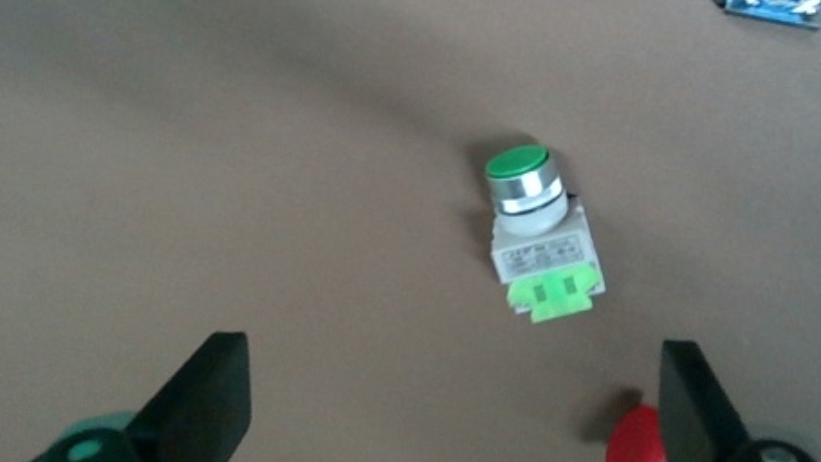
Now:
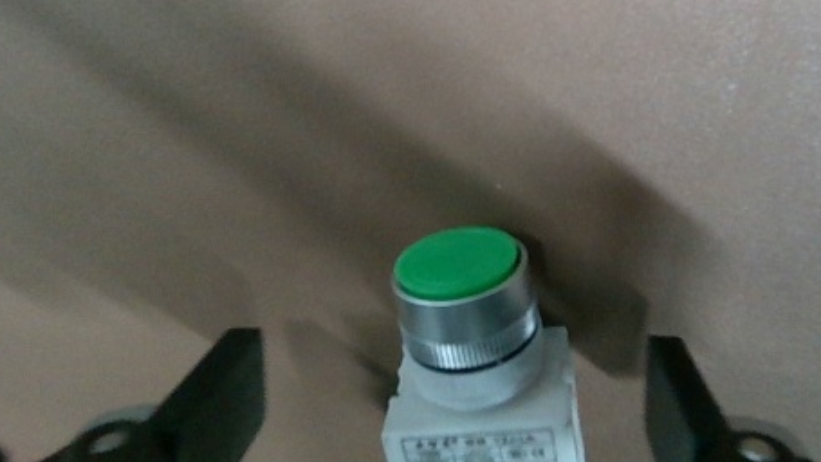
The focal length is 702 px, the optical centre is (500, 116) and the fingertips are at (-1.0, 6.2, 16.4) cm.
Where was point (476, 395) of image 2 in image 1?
[536, 224]
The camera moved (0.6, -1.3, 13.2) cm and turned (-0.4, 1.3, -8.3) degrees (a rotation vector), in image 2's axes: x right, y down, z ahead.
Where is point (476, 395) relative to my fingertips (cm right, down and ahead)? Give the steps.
Match in image 1: (536, 224)
Lens distortion: small
With the camera's turn undone = (536, 224) rotated by (0.4, -1.3, 8.3) degrees = (504, 222)
Parallax in y = 222 - 395 = -173 px
Pixels from centre = 222 - 116 = 106 px
Depth = (focal length × move down - pixels from centre × move ahead) / parallax = (702 × (-1.3) - 106 × 13.2) / (-173) = (-912.6 - 1399.2) / (-173) = -2311.8 / (-173) = 13.4 cm
Right of the camera = (x - centre x) × depth / focal length = (476 - 500) × 13.4 / 702 = -0.5 cm
Down from the camera = (y - centre y) × depth / focal length = (395 - 116) × 13.4 / 702 = 5.3 cm
Offset = (right, down, depth) - fingertips = (-0.5, 5.3, 13.4) - (-1.0, 6.2, 16.4) = (0.5, -0.9, -3.0) cm
Would the fingertips close on that exact spot? maybe
